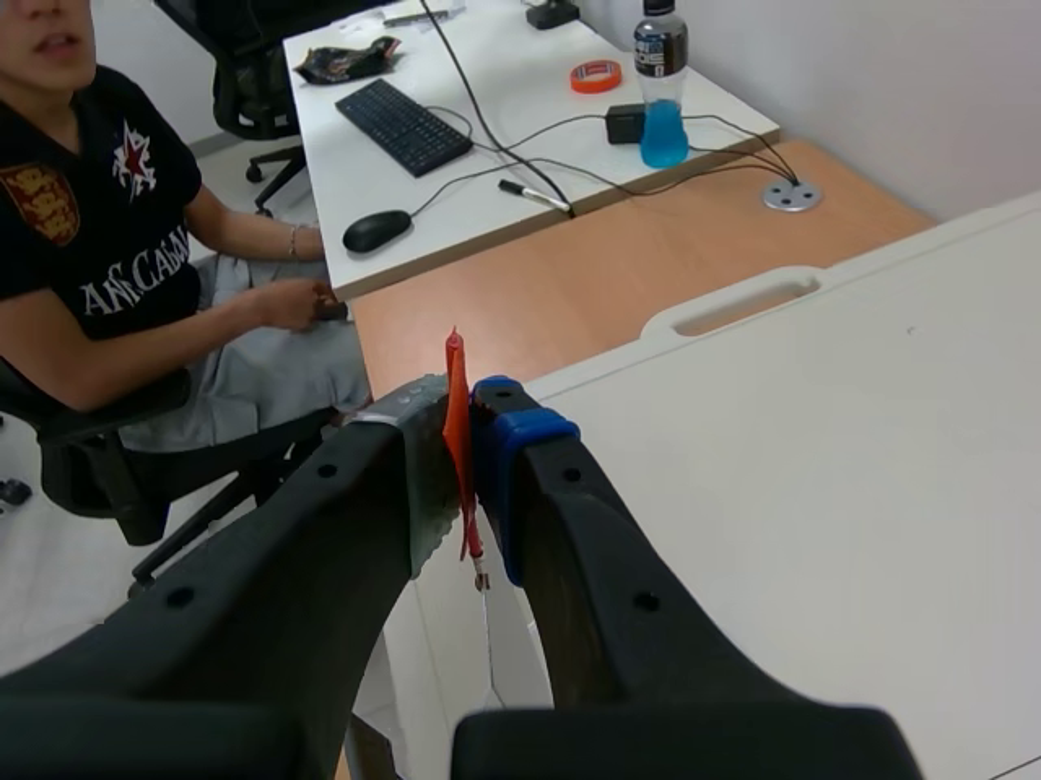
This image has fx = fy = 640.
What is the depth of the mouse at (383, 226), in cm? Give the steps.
True span ≈ 10.1 cm
Endpoints: (344, 246), (407, 214)
Span in pixels = √((407 - 344)² + (246 - 214)²) = 71 px
Depth = focal length × true span / span in pixels = 640 × 10.1 / 71 = 91.0 cm
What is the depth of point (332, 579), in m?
0.083
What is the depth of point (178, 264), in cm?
106.4
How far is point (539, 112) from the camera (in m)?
1.082
